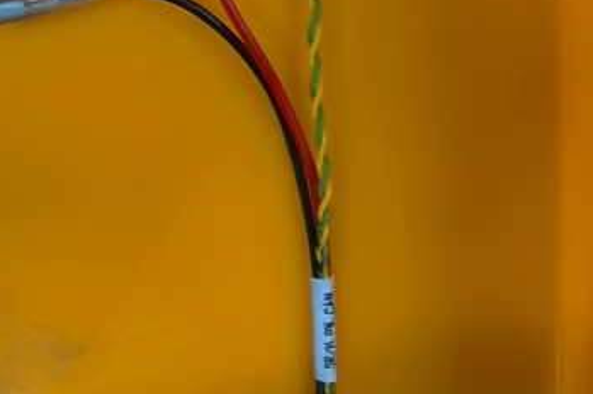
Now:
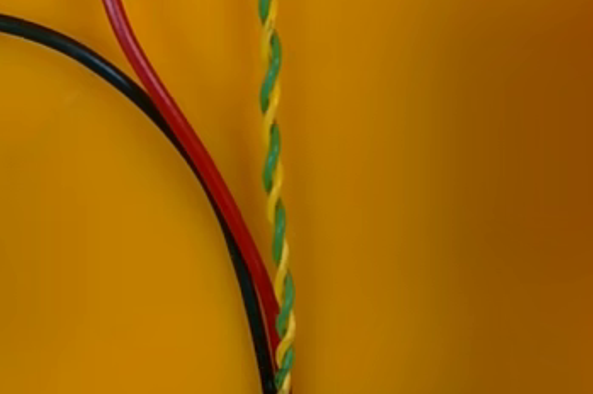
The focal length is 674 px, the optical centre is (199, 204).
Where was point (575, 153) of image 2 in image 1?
[518, 73]
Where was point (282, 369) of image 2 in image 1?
[322, 222]
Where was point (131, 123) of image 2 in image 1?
[223, 54]
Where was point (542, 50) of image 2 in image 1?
[493, 3]
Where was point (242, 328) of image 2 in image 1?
[294, 196]
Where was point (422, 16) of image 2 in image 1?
out of view
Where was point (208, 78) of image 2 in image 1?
[273, 24]
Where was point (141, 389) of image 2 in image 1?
[226, 241]
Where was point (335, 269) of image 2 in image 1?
[357, 154]
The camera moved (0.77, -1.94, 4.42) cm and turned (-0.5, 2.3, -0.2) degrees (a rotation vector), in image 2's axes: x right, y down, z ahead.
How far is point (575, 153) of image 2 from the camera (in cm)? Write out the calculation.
In image 1: (518, 73)
Lens distortion: small
Corrected for the turn = (518, 73) rotated by (0.5, -2.3, 0.2) degrees = (486, 70)
Disparity in x = 486 - 575 = -89 px
Pixels from centre = 486 - 199 = 287 px
Depth = (focal length * move right - pixels from centre * move ahead) / disparity = (674 * 0.77 - 287 * 4.42) / (-89) = (518.98 - 1268.54) / (-89) = -749.56 / (-89) = 8.4 cm
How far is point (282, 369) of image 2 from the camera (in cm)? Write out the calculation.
In image 1: (322, 222)
Lens distortion: small
Corrected for the turn = (322, 222) rotated by (0.5, -2.3, 0.2) degrees = (294, 216)
Disparity in y = 216 - 369 = -153 px
Pixels from centre = 216 - 204 = 12 px
Depth = (focal length * move down - pixels from centre * move ahead) / disparity = (674 * (-1.94) - 12 * 4.42) / (-153) = (-1307.56 - 53.04) / (-153) = -1360.6 / (-153) = 8.9 cm
